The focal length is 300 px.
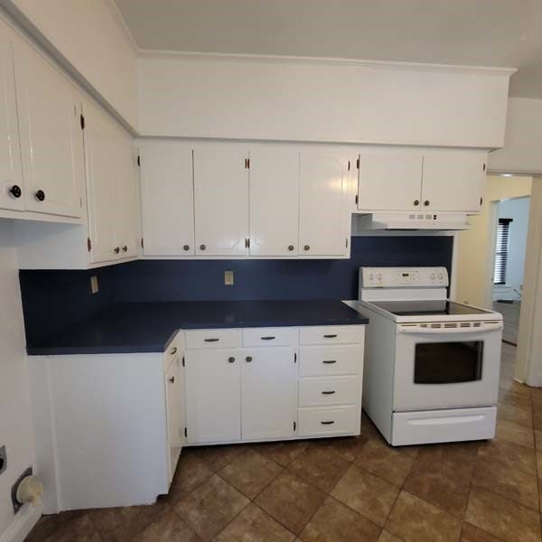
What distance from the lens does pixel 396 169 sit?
2.26 meters

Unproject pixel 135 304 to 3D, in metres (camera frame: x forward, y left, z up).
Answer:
(2.45, 1.11, -0.28)

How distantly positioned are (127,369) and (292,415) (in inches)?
45.5

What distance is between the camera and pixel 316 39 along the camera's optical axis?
6.05ft

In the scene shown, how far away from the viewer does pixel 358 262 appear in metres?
2.65

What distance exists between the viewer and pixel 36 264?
1478 mm

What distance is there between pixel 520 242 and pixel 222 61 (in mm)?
7590

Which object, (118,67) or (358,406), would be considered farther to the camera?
(358,406)

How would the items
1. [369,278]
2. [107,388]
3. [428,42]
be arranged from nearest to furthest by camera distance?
[107,388]
[428,42]
[369,278]

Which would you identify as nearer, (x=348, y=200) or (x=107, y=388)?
(x=107, y=388)

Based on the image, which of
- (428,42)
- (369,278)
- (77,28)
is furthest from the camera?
(369,278)

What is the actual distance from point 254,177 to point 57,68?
1.22m

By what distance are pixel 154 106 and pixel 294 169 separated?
1049 mm

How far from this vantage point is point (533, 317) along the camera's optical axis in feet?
9.70

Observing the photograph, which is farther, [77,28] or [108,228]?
[108,228]

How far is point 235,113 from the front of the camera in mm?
2074

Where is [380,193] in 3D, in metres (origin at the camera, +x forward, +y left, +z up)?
(2.27, -0.83, 0.58)

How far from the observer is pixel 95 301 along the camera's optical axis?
2148 millimetres

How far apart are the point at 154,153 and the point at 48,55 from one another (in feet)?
3.11

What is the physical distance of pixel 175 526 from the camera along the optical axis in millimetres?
1551

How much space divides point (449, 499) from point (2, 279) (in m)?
2.62

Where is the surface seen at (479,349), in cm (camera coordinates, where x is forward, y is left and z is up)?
(213, -148, -56)

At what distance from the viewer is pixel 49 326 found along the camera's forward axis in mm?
1672
